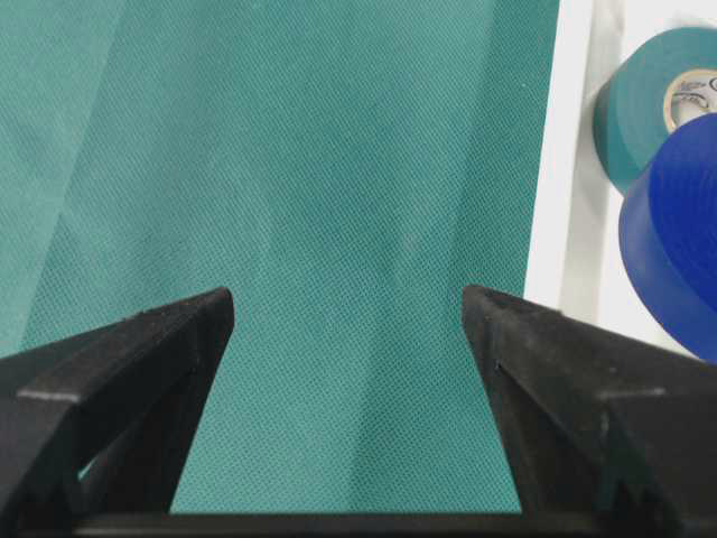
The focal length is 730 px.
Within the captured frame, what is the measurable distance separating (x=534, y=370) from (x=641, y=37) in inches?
8.31

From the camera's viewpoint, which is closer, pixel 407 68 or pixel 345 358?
pixel 345 358

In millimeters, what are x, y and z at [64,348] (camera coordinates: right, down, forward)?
(-43, 10, 108)

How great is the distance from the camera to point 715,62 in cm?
25.6

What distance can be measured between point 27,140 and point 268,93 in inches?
3.15

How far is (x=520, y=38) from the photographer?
270 mm

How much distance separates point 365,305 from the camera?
0.24 meters

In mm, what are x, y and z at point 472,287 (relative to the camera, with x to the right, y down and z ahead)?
(25, 2, 152)

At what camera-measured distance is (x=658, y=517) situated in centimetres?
7.8

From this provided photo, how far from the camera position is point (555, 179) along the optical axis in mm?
211

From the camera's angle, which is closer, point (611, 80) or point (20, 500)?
point (20, 500)

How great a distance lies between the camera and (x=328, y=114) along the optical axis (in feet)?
0.83

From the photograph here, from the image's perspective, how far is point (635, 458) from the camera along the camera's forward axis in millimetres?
79

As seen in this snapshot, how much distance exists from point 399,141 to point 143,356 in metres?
0.17

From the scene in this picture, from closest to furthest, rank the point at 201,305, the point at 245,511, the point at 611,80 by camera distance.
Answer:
1. the point at 201,305
2. the point at 245,511
3. the point at 611,80

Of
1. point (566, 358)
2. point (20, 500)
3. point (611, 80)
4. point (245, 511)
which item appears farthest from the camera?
point (611, 80)

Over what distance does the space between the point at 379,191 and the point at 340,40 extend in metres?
0.06

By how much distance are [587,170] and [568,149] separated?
51 millimetres

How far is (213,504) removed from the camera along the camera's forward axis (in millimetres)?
219

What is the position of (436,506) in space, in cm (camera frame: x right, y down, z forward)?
(2.6, 7.1, 22.9)

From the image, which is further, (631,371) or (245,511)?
(245,511)

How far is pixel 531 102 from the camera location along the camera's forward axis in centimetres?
26.5

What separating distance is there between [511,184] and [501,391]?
0.14 meters
